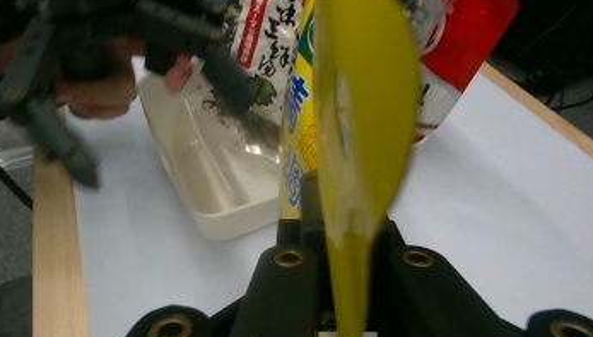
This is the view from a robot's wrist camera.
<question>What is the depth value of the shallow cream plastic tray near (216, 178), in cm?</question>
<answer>35.0</answer>
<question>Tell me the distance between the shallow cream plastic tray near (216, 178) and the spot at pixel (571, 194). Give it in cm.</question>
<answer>34.1</answer>
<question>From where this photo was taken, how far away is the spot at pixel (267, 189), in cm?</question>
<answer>34.3</answer>
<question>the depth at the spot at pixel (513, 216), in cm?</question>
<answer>33.5</answer>
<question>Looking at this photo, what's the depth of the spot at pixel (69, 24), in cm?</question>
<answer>18.2</answer>
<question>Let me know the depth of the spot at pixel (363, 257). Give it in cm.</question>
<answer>7.5</answer>
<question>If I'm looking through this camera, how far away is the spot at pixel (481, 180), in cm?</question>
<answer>36.3</answer>
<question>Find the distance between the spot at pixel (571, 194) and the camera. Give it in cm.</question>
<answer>35.5</answer>
